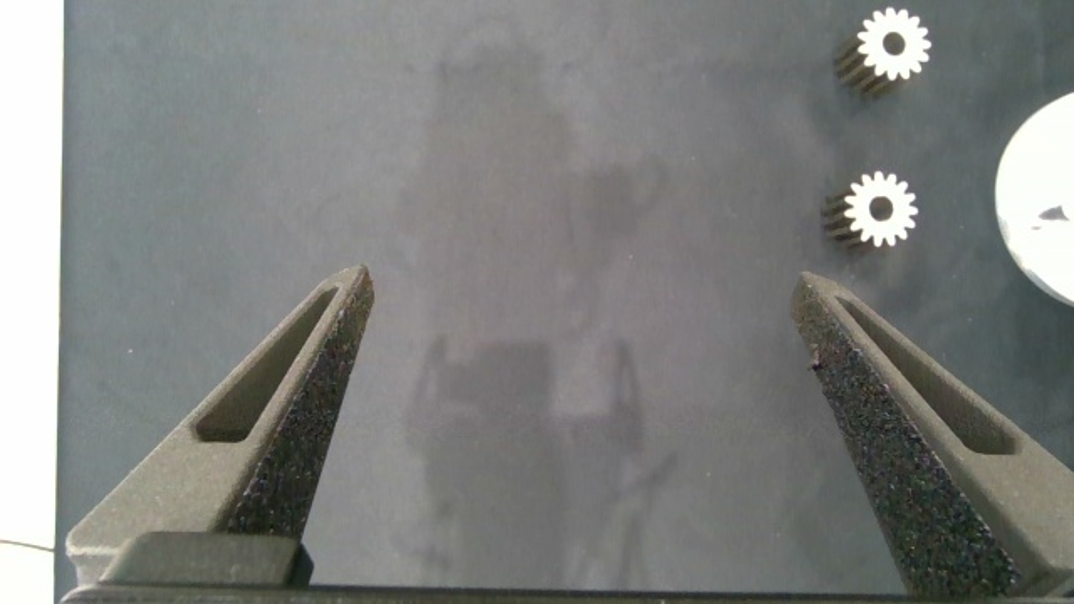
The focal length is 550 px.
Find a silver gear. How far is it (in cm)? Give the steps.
Pixel: (870, 212)
Edge pixels: (870, 177), (870, 239)
Size in pixels = 239 − 177 = 62 px
True size ≈ 3.5 cm
Depth = focal length × true size / size in pixels = 550 × 3.5 / 62 = 31.0 cm
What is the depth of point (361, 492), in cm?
30.7
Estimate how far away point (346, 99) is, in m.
0.317
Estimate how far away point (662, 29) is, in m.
0.328
